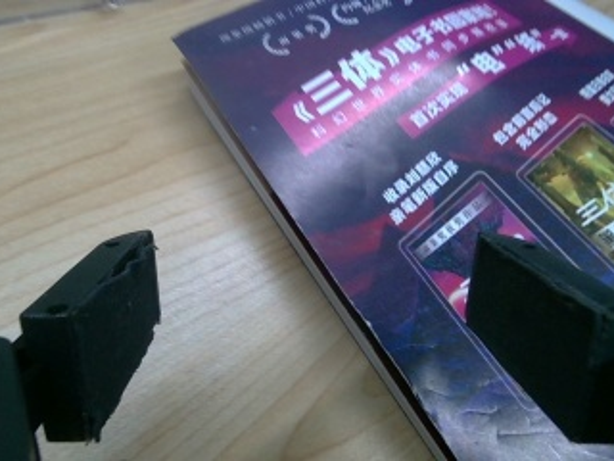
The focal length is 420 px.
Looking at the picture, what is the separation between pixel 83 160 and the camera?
15.3cm

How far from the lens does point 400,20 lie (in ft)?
0.578

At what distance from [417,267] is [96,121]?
13.8 centimetres

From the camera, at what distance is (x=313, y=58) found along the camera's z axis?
164 millimetres

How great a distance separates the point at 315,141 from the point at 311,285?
0.050 m

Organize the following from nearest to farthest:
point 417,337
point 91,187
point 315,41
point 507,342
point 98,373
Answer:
point 98,373 → point 507,342 → point 417,337 → point 91,187 → point 315,41

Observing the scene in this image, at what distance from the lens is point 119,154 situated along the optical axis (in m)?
0.159

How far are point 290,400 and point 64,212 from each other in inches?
3.90

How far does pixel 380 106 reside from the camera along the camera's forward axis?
0.155 metres

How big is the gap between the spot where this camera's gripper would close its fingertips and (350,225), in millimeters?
26

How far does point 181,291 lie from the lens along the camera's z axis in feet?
0.436

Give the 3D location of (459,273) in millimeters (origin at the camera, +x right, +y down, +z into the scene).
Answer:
(46, 13, 129)

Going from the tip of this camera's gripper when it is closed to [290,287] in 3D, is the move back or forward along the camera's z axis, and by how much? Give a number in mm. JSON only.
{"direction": "forward", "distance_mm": 30}

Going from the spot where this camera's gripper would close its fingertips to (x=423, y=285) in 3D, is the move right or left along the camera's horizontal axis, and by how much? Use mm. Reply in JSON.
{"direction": "right", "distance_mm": 34}

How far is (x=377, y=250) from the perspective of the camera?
0.131m

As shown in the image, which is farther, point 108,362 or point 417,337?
point 417,337

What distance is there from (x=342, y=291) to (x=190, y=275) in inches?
2.00

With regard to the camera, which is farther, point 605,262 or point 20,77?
point 20,77

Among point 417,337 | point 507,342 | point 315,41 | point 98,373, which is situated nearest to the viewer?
point 98,373

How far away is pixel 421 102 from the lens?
6.17 inches

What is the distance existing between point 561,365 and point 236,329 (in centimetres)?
8.7

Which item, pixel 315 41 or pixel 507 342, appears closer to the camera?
pixel 507 342

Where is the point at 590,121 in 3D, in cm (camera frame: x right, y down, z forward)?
(10.0, -3.9, 15.6)

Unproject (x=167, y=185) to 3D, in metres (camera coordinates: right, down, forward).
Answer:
(-0.054, -0.017, 0.156)

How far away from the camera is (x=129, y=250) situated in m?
0.075

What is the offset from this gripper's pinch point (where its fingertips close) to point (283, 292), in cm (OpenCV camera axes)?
(-0.9, 1.3, 2.8)
